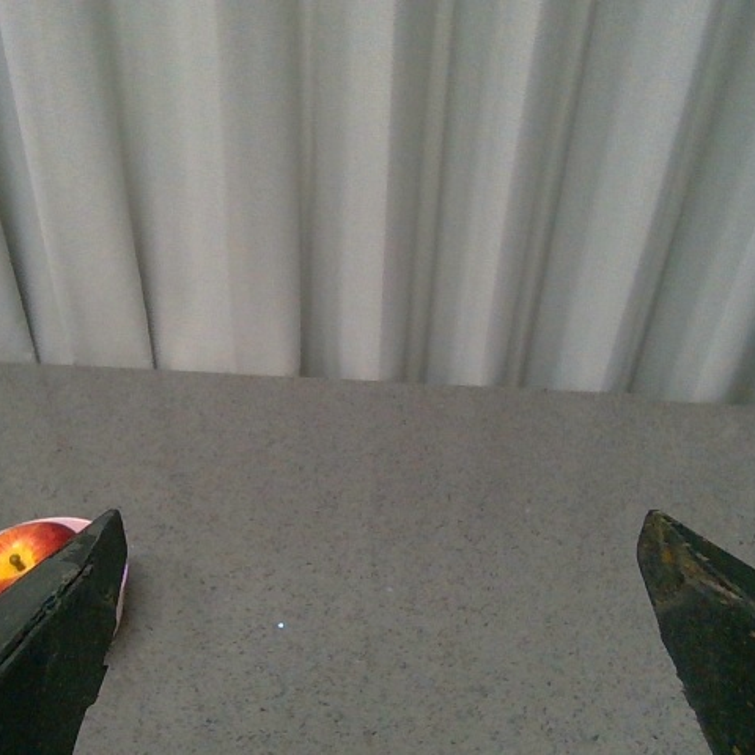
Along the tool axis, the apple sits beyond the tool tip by 212 millimeters.
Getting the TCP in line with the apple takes 195 millimeters to the left and 215 millimeters down.
